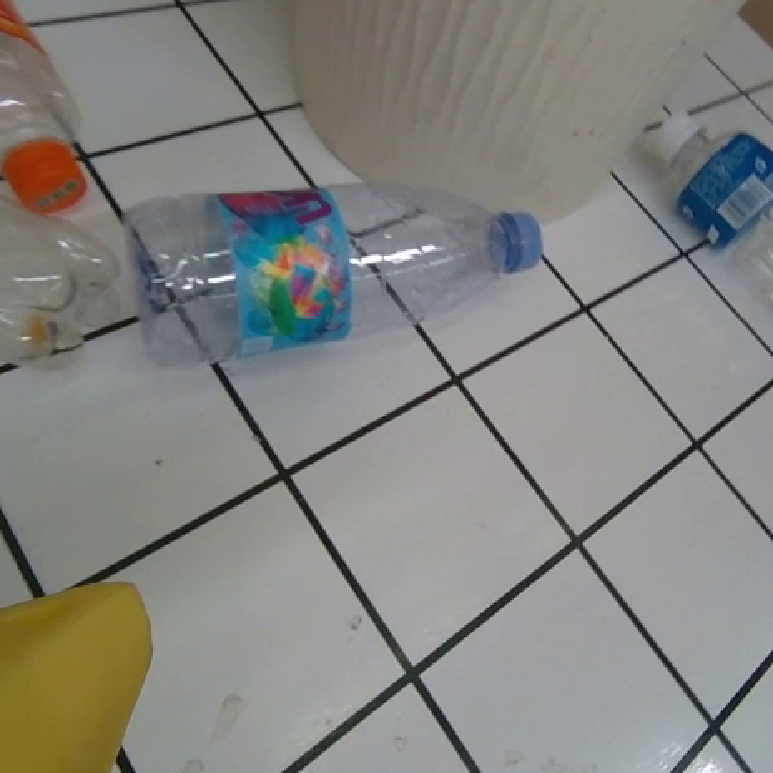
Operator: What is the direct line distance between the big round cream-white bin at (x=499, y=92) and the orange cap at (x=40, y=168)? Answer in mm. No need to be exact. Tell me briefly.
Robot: approx 208 millimetres
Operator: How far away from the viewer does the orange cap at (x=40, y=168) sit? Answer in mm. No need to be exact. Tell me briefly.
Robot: I'd say 291 millimetres.
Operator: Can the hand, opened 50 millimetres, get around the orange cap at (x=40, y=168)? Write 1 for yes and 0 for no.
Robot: 1
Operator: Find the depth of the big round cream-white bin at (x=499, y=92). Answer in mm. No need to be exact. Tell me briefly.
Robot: Looks like 291 millimetres.
